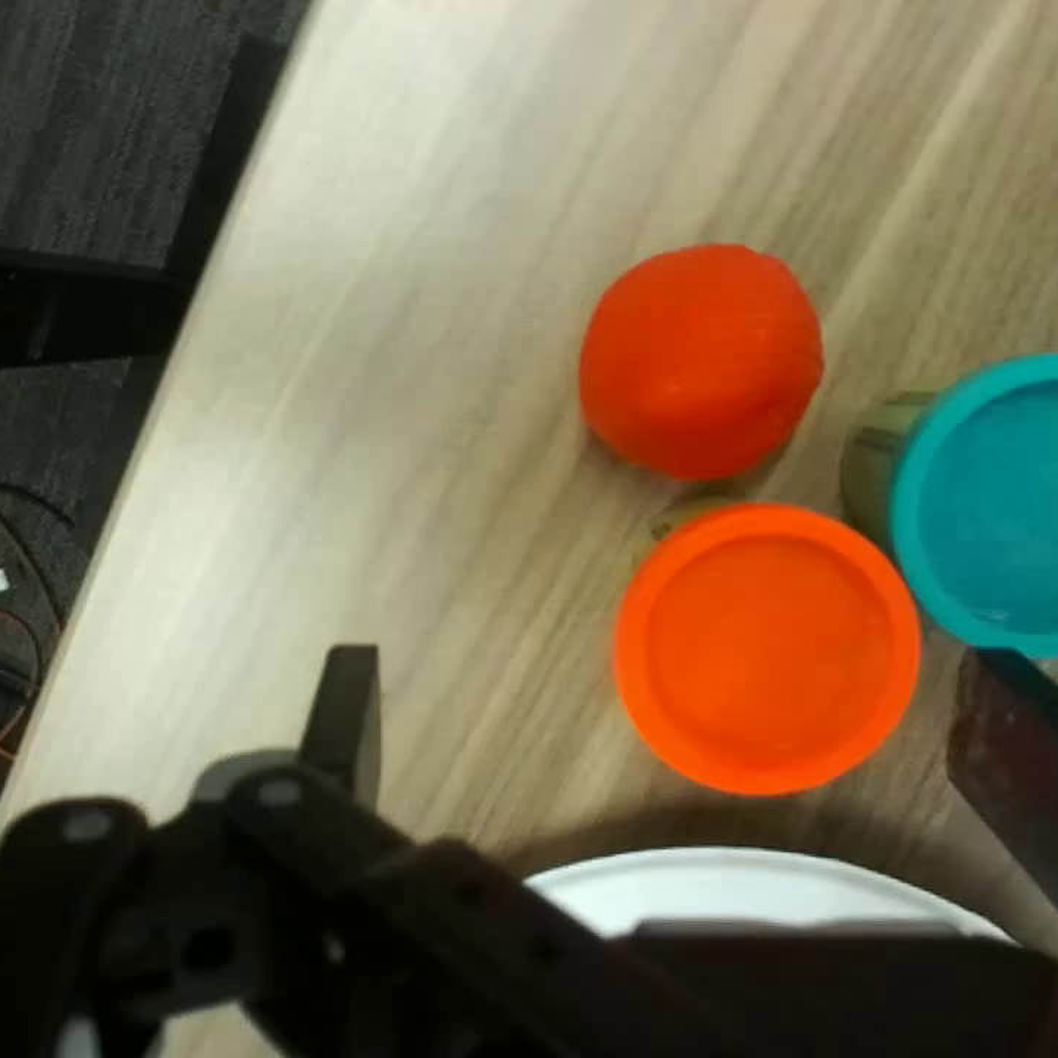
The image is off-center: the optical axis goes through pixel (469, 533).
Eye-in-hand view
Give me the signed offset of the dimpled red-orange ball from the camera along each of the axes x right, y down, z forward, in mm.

(40, -31, 183)

